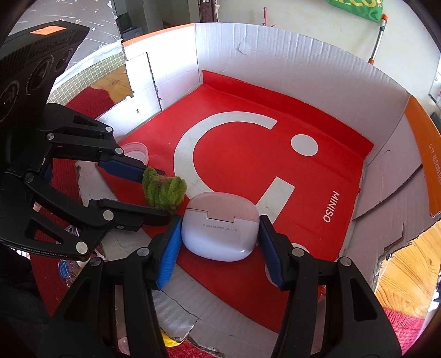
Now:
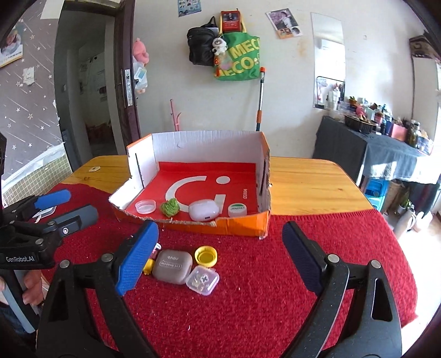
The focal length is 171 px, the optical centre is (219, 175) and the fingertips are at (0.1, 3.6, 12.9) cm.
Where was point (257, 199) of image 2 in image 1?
[347, 233]
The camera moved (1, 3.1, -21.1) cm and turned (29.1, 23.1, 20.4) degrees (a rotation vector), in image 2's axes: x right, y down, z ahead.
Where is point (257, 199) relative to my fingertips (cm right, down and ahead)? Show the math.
Match in image 1: (347, 233)
Lens distortion: large, but it has little effect on this depth
With the camera's turn undone = (347, 233) rotated by (-29.1, -23.1, -20.4) degrees = (305, 284)
Disparity in y = 284 - 199 = 85 px
Pixels from centre = 284 - 175 = 109 px
Depth = (focal length * move down - pixels from centre * move ahead) / disparity = (171 * 3.1 - 109 * (-21.1)) / 85 = (530.1 - (-2299.9)) / 85 = 2830 / 85 = 33.3 cm
Right of the camera ~ 7.7 cm
Down from the camera ~ 4.8 cm
From the fingertips = (right, down, depth) - fingertips = (7.7, 4.8, 33.3) - (0.1, 3.6, 12.9) = (7.6, 1.2, 20.4) cm
Would the fingertips close on that exact spot? no
